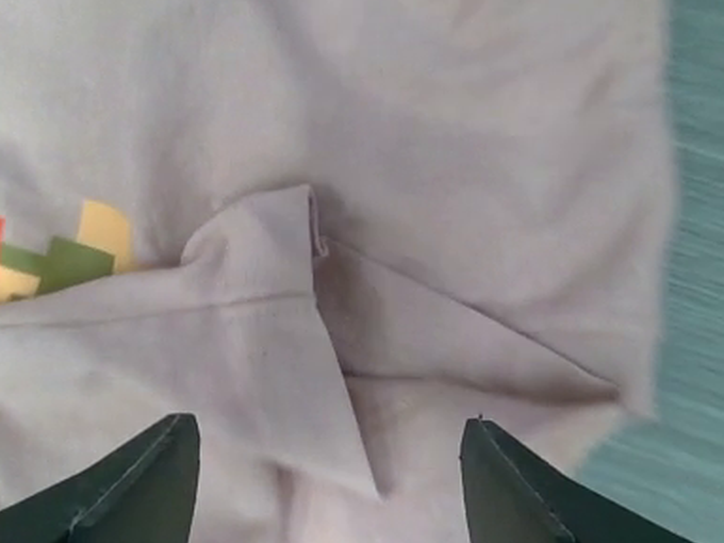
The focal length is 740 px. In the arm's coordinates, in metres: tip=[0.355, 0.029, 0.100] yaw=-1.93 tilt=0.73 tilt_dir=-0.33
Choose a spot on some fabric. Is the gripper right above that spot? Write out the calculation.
Fabric: at (302, 172)
Going straight down, the gripper lands at: (337, 373)
Error right in the picture ≈ -0.011 m
Error up in the picture ≈ 0.057 m
Picture right, in the arm's axes = (cos(yaw), sin(yaw)) = (cos(-1.93), sin(-1.93)) = (-0.352, -0.936)
Picture up, in the arm's axes = (-sin(yaw), cos(yaw)) = (0.936, -0.352)
Move = error right × picture right + error up × picture up = -0.011 × (-0.352, -0.936) + 0.057 × (0.936, -0.352) = (0.057, -0.010) m
Goal = tip + move = (0.355, 0.029) + (0.057, -0.010) = (0.412, 0.019) m
Length of the move = √(0.057² + (-0.010)²) = 0.058 m
Lined up (within 0.02 m)? 0.058 ≥ 0.02, so no
